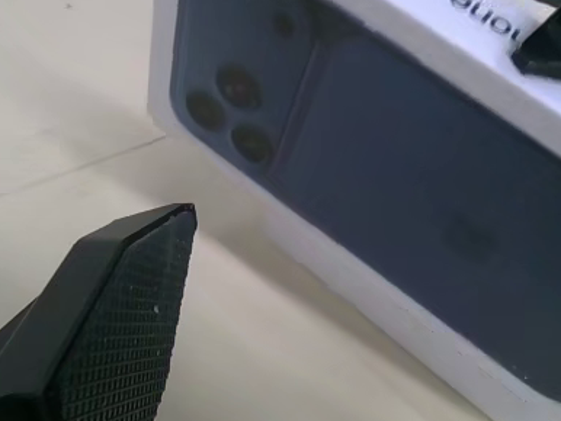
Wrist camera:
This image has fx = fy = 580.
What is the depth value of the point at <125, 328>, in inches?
roughly 3.0in
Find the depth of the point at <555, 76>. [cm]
roughly 12.4cm
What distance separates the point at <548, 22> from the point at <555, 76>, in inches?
roughly 0.5in
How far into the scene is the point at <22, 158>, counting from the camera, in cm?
roughly 26.8cm
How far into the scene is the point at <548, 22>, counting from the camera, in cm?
roughly 12.5cm
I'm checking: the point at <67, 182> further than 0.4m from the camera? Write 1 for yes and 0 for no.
0
